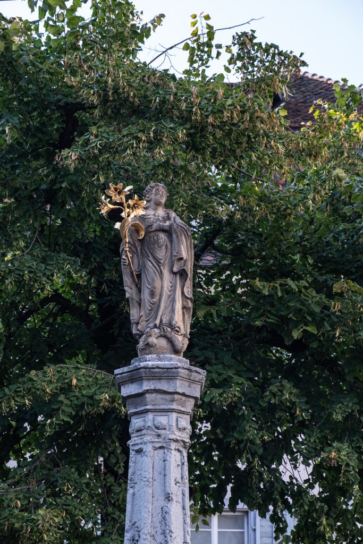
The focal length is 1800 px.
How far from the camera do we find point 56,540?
64.4 feet

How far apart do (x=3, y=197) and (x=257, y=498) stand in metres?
4.90

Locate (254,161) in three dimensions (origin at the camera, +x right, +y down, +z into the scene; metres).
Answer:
(0.92, -1.40, 22.77)

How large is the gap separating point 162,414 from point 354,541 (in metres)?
8.01

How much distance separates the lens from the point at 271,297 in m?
22.0

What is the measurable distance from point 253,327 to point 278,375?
693 mm

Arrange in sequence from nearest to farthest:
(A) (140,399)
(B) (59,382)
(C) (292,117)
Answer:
1. (A) (140,399)
2. (B) (59,382)
3. (C) (292,117)

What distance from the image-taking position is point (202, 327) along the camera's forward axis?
2370 cm

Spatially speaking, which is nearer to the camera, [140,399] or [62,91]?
[140,399]

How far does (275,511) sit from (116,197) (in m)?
7.27

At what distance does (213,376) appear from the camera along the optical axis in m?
20.7

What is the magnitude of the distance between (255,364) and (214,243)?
3663 millimetres

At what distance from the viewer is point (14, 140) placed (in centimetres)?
2212

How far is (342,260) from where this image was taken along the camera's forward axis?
23156 millimetres

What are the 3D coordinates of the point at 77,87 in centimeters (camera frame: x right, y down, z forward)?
(-123, -219, 2145)

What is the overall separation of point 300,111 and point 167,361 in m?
29.0

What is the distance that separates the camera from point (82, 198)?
21.9 meters

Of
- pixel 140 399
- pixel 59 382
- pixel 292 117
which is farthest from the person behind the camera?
pixel 292 117

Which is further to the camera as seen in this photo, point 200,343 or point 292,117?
point 292,117

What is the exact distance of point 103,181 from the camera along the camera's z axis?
69.2ft

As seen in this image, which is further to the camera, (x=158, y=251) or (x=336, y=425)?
(x=336, y=425)

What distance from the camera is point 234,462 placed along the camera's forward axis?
21.6 m

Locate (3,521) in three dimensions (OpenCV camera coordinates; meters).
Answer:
(-1.87, 2.62, 18.89)
